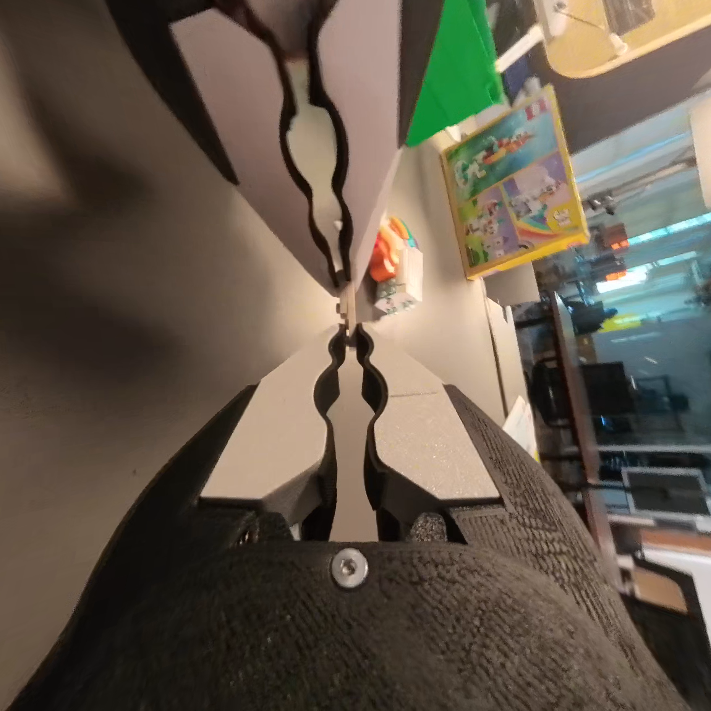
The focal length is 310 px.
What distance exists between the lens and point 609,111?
160.8 centimetres

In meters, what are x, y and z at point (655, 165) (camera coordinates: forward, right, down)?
(3.885, 3.745, -2.375)

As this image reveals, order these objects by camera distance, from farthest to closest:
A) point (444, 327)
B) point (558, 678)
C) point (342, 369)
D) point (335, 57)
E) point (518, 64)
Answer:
point (518, 64) → point (444, 327) → point (342, 369) → point (335, 57) → point (558, 678)

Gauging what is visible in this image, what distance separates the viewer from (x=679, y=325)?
471.2 centimetres

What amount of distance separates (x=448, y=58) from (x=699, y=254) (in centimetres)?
679.7

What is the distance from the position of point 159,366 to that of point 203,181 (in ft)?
0.317

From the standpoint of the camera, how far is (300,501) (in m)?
0.069

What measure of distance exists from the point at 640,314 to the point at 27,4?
6797 millimetres

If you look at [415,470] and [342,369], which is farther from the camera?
[342,369]

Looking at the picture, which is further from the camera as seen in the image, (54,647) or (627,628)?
(54,647)

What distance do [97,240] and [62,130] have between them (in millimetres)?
42

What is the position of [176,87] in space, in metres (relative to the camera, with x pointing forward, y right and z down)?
(0.091, -0.054, -0.080)

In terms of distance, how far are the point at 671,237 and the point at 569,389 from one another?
15.729 feet

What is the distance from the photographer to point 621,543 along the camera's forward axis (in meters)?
3.738

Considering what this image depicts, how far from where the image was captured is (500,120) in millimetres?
405

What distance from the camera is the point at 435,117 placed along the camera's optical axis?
0.328 metres

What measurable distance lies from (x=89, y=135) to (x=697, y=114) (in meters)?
0.859

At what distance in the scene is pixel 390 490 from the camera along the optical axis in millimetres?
70

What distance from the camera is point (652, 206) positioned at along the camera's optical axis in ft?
13.757

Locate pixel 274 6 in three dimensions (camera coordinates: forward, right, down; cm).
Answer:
(9.2, -2.5, -10.5)

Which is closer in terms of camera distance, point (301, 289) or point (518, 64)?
point (301, 289)

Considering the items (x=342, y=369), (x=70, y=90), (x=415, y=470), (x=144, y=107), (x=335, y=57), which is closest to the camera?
(x=415, y=470)

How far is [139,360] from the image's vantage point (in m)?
0.119
